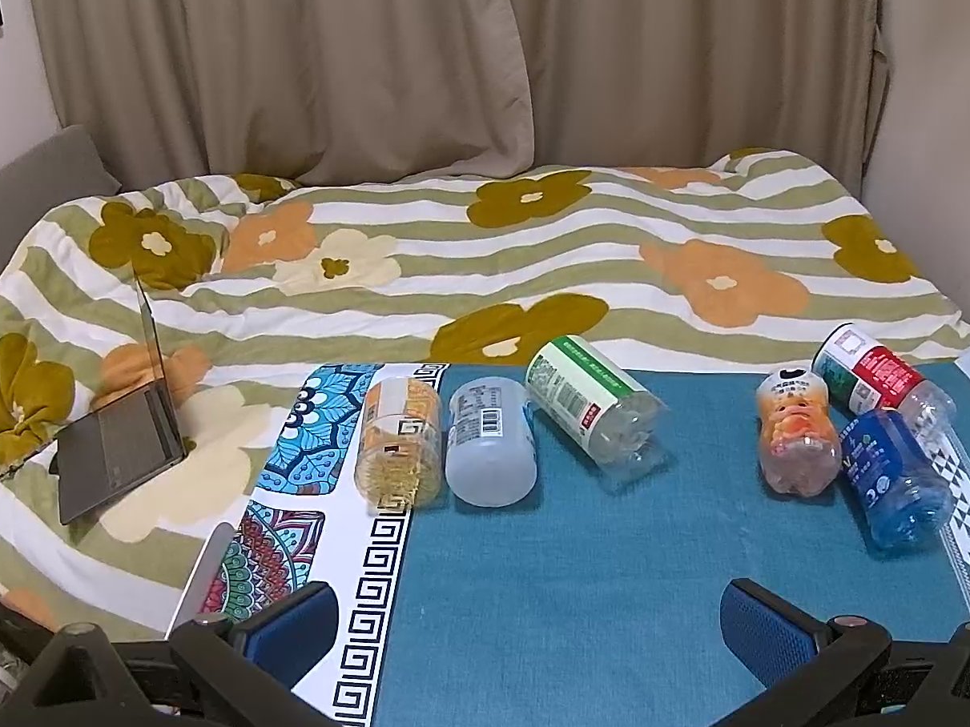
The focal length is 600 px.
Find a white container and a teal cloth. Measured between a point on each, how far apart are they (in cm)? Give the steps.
White container: pixel (489, 431), depth ≈ 37.4 cm
Teal cloth: pixel (561, 620), depth ≈ 34.6 cm
Offset across the image ≈ 12.1 cm
Depth offset = 37.4 - 34.6 = 2.8 cm
Distance = √(offset across the image² + depth offset²) = √(12.1² + 2.8²) = 12.4 cm
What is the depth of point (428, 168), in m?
1.377
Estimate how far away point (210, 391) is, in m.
0.821
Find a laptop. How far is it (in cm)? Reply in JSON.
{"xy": [124, 442], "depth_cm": 73.8}
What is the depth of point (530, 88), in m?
1.243
